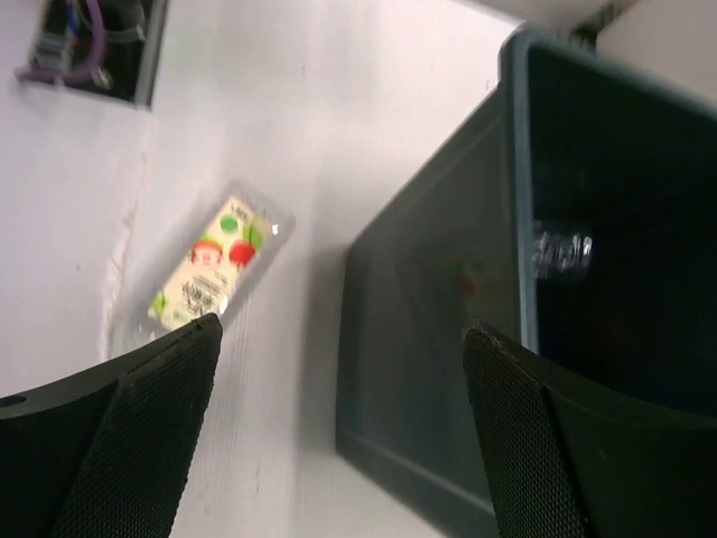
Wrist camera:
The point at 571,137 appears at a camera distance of 33.6 cm.
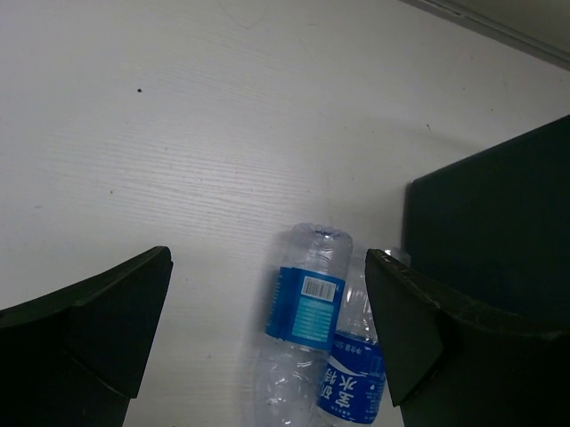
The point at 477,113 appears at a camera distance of 48.8 cm.
